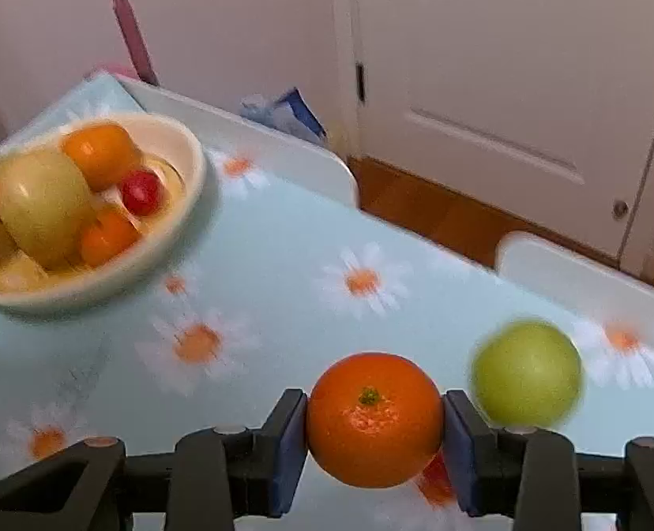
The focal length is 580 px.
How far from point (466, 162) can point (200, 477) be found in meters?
1.453

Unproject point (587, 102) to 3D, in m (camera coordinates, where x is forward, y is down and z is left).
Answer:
(1.115, -0.343, -0.541)

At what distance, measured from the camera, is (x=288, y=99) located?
1.409 meters

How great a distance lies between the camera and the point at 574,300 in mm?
306

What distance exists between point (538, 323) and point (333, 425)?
0.160 metres

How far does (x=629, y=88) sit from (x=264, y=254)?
98.1 centimetres

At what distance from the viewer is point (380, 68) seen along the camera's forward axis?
4.708ft

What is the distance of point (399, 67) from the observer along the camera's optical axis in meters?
1.396

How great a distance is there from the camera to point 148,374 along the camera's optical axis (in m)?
0.314

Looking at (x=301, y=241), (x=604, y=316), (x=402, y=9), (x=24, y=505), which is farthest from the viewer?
(x=402, y=9)

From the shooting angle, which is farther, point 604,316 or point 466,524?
point 604,316

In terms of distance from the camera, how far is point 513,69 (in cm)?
118.7

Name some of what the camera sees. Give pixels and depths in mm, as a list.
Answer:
- bowl (193, 179): 375 mm
- green apple (528, 383): 240 mm

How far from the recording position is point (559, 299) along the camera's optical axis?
0.312m

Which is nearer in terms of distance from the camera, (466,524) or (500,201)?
(466,524)

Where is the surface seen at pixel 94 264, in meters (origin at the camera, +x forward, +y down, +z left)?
(0.352, 0.000, 0.147)

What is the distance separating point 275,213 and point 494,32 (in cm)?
97.6

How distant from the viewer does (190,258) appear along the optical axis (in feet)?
1.235
